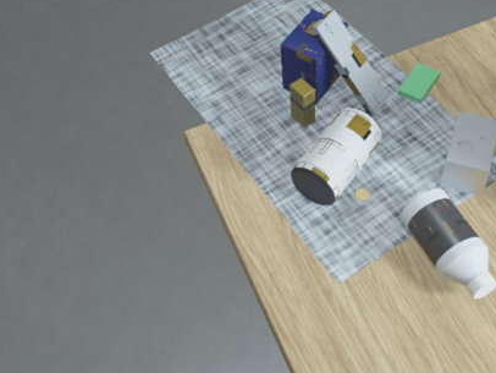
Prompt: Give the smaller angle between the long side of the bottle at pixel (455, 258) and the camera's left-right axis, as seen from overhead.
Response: 66°.

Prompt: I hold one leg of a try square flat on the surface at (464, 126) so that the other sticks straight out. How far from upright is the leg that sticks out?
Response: 0°.

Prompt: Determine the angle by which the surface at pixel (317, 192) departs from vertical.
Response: 0°.

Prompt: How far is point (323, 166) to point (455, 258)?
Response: 185 millimeters.

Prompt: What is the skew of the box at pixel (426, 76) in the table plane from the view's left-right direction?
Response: 55°.

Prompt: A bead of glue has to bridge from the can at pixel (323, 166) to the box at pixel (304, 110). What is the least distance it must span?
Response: 36 millimeters.

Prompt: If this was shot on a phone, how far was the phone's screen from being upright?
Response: 56°.

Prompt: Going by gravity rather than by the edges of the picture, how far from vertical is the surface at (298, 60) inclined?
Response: 1°.

